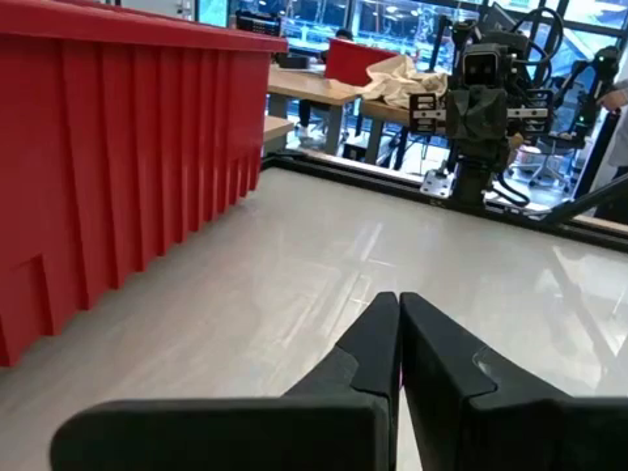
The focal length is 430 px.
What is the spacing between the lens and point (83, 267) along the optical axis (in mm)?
309

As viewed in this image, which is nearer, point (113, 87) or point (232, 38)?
point (113, 87)

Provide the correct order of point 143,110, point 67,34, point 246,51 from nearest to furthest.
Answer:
point 67,34
point 143,110
point 246,51

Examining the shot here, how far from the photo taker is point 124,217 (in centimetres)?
34.4

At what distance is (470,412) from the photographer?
2.11 inches

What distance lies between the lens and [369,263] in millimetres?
521

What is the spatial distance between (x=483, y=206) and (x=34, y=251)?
0.66 m

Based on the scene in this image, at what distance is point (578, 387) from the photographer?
1.157 ft

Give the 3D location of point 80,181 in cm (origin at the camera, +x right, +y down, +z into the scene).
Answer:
(-14.8, -3.5, 28.6)

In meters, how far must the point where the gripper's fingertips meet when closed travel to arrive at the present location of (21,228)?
0.23

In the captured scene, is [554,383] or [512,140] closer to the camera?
[554,383]

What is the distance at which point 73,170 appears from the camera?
277 millimetres

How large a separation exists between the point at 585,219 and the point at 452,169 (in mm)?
276

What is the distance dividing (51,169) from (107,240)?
82 millimetres

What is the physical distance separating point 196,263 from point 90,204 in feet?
0.59

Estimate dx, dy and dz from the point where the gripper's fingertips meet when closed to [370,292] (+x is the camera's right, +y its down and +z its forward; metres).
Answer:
(0.042, 0.042, 0.352)

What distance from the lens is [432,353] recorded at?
0.07 metres

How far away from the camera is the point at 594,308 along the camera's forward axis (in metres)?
0.48

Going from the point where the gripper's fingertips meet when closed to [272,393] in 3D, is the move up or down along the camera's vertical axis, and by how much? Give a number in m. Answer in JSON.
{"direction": "down", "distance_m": 0.096}

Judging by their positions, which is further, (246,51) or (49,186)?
(246,51)

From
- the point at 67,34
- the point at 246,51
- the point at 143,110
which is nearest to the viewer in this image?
the point at 67,34

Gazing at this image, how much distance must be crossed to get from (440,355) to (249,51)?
473 mm

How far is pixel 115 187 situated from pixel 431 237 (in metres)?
0.44

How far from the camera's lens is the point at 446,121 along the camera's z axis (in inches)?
22.53

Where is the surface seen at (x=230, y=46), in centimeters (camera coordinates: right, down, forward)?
(-7.8, -18.1, 41.5)

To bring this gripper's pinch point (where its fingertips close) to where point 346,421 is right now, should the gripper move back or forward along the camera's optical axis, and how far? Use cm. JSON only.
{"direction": "back", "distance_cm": 7.3}

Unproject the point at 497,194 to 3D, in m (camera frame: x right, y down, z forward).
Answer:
(0.350, -0.078, 0.773)
